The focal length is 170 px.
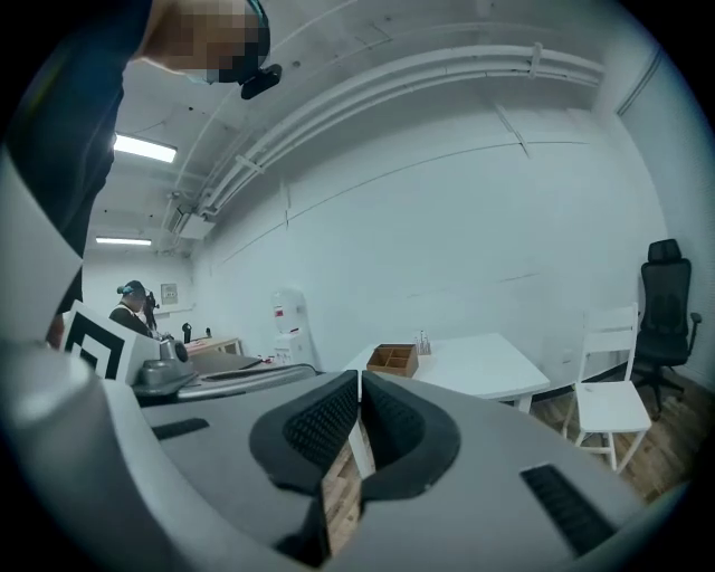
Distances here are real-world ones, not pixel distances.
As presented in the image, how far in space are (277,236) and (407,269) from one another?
5.200ft

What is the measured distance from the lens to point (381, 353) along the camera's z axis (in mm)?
819

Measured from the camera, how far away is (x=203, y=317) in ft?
10.795

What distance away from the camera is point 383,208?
1351 mm

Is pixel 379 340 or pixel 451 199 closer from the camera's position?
pixel 451 199

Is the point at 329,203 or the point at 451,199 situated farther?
the point at 329,203

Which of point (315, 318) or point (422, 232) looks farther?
point (315, 318)

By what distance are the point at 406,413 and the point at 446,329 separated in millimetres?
1312

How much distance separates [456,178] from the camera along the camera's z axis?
3.550 feet

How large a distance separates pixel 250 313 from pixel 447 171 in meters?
2.897

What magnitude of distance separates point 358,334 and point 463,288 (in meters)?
0.955

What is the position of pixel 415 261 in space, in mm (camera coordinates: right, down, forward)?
(436, -182, 1267)

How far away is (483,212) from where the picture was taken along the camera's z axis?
1.024m

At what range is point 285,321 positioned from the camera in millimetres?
1597

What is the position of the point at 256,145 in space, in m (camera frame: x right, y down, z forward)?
(-1.005, -1.374, 1.228)

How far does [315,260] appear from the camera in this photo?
167.7cm

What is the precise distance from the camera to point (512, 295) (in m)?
0.961
